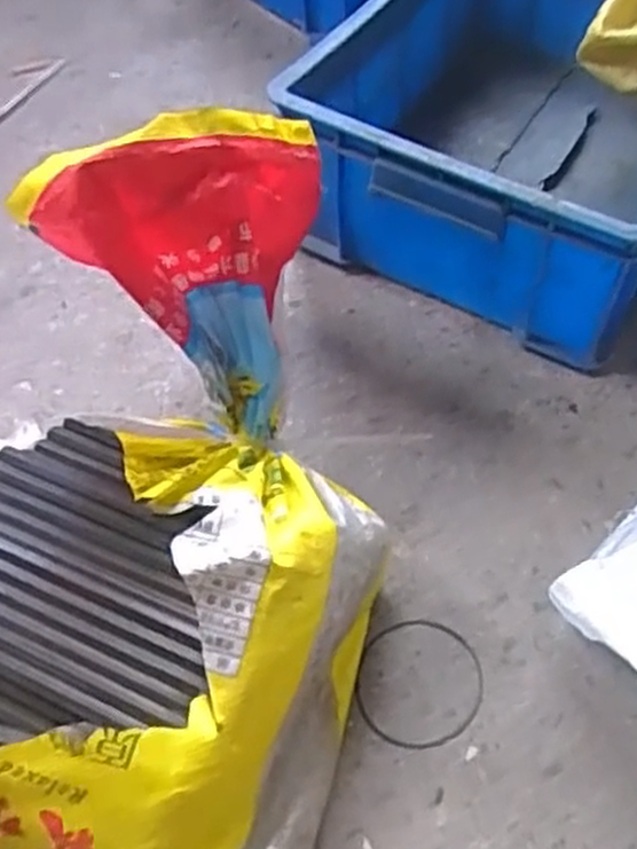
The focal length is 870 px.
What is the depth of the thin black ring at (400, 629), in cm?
51.2
